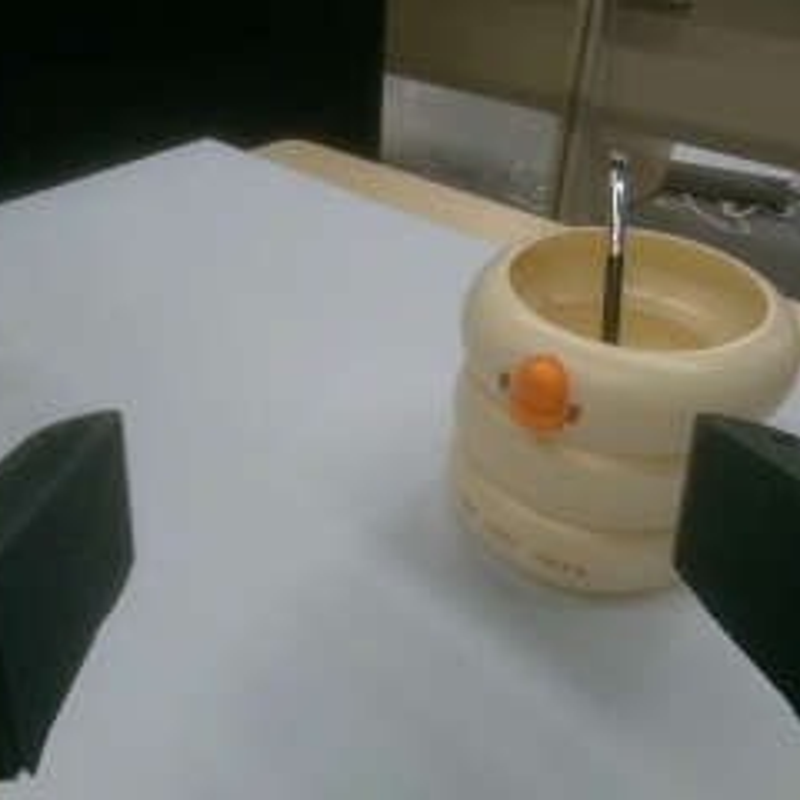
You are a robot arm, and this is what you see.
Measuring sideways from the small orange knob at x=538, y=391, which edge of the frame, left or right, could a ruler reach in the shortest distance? Right.
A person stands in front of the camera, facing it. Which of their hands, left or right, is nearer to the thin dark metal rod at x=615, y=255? Left.
